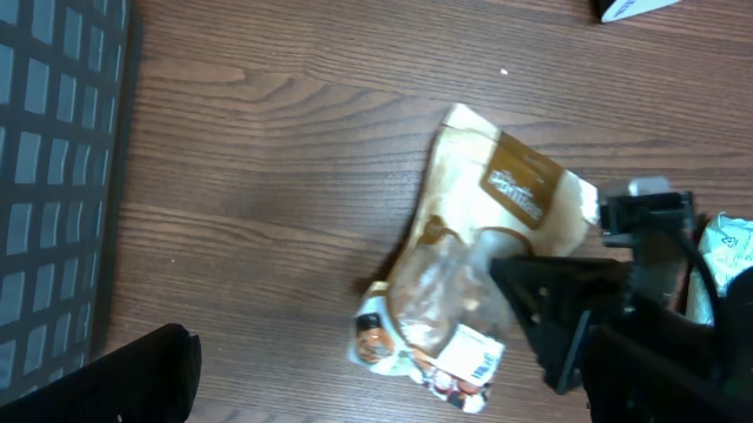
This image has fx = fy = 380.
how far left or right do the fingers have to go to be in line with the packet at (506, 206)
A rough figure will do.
Right by 11 cm

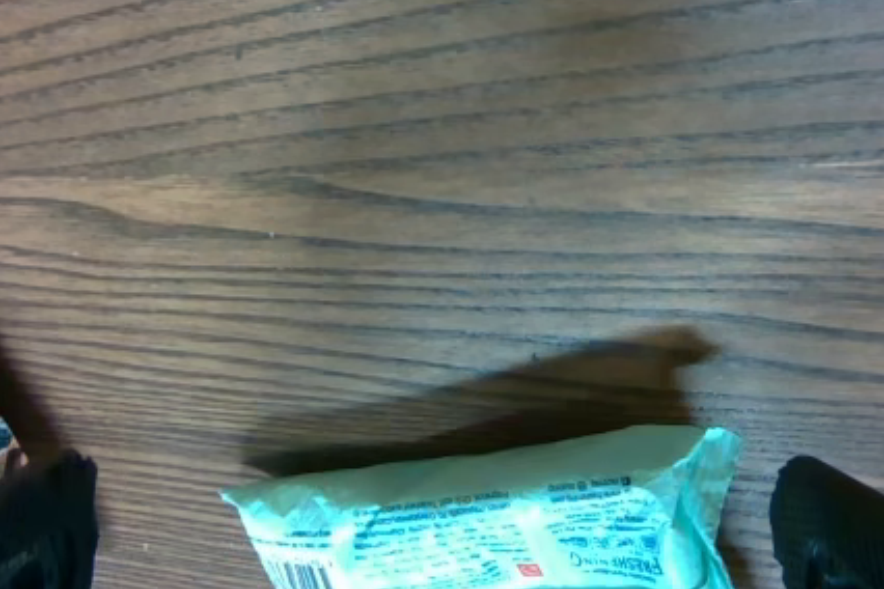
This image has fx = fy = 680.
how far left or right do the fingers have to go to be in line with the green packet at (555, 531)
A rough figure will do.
Right by 2 cm

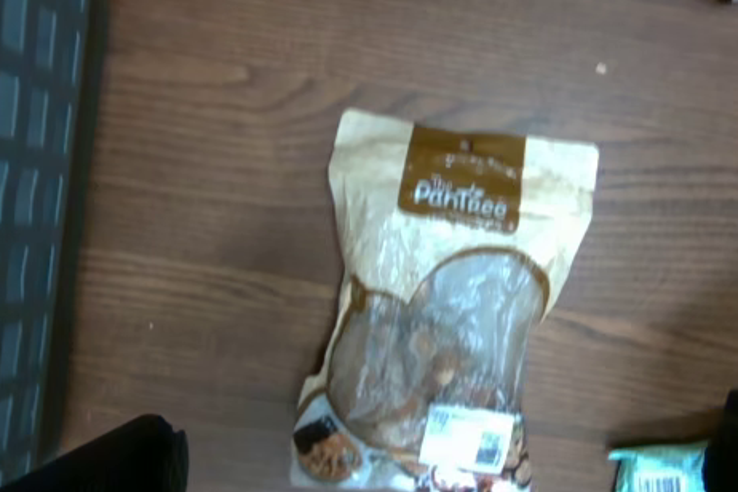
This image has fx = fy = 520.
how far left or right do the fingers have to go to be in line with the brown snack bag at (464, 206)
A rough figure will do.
Right by 2 cm

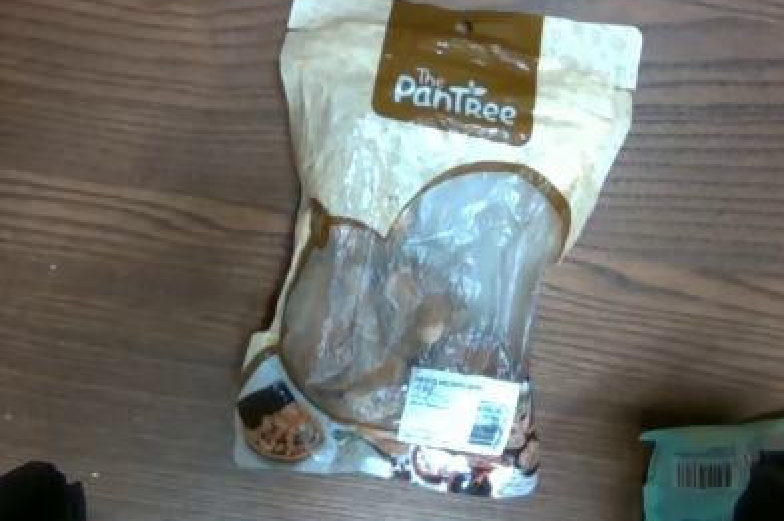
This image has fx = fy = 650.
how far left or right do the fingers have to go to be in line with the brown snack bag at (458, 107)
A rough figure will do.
Right by 3 cm

